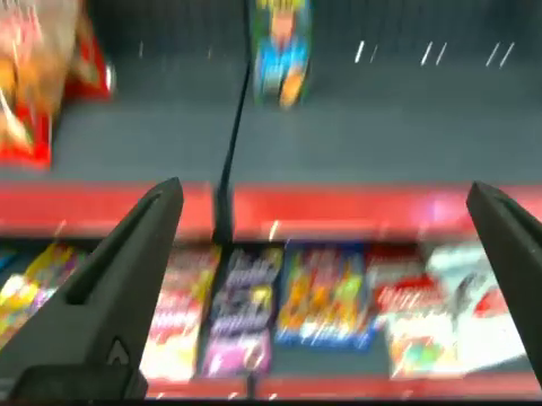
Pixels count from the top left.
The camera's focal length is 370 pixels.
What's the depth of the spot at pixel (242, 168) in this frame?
0.345 m
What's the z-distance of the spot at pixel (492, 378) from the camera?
0.596 m
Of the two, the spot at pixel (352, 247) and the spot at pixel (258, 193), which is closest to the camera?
The spot at pixel (258, 193)
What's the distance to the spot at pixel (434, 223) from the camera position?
0.323 m
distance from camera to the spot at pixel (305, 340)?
0.629 m
